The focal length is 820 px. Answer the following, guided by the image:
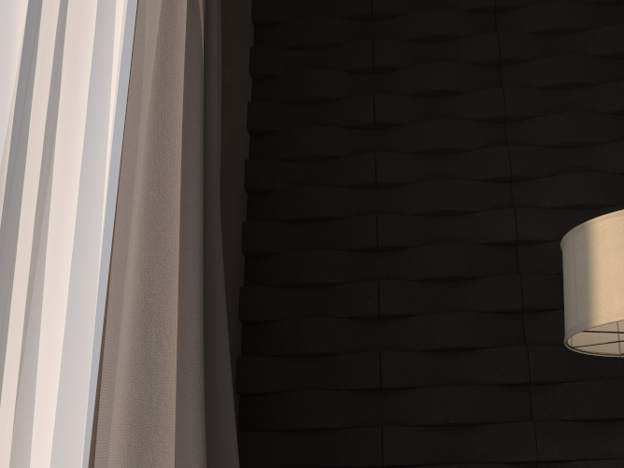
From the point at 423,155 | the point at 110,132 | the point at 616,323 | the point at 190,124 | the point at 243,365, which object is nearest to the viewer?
the point at 110,132

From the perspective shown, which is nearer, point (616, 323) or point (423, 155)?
point (616, 323)

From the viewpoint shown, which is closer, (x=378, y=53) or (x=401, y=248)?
(x=401, y=248)

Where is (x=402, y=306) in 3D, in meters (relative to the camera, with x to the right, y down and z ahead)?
(0.25, 0.20, 2.31)

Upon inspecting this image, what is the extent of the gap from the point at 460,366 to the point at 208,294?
72 cm

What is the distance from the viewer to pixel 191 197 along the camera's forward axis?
175 centimetres

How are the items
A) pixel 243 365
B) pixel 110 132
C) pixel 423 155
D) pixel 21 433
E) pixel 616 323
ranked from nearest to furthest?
pixel 21 433 < pixel 110 132 < pixel 616 323 < pixel 243 365 < pixel 423 155

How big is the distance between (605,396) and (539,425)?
7.5 inches

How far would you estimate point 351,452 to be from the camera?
220cm

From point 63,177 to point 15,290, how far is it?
0.24 m

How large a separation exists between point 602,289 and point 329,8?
4.81ft

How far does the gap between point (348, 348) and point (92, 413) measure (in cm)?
86

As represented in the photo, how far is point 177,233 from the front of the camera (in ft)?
5.42

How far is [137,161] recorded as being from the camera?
5.08 ft

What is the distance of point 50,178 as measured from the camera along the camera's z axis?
1.14 meters

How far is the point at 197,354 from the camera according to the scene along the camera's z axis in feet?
5.39

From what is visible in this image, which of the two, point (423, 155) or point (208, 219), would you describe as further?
point (423, 155)

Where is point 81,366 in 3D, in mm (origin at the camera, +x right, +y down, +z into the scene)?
(-352, 202, 1314)

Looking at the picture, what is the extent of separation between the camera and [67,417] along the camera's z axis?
1.28 metres

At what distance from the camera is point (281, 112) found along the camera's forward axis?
258cm

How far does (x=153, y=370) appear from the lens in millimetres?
1537

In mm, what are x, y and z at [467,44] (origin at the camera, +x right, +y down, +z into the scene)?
(495, -603, 2554)

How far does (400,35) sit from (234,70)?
565mm
